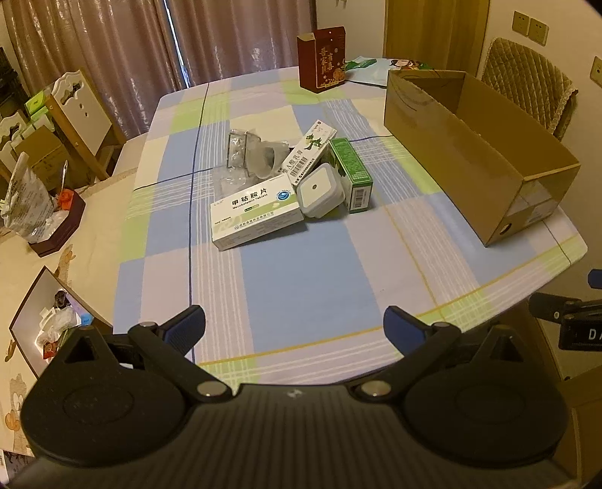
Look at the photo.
### The surface at (342, 255) is less than 20 centimetres from camera, true?
no

### Report the depth value at the surface at (295, 300). Answer in cm. Number only.
32.1

### Need the farther of the surface at (182, 50) and the surface at (502, 166) from the camera.
surface at (182, 50)

### Which is the more distant of the surface at (178, 388) and the surface at (301, 300)?
surface at (301, 300)

### So how far away from us is the surface at (171, 303) in this picture in cm? Number only.
32.9

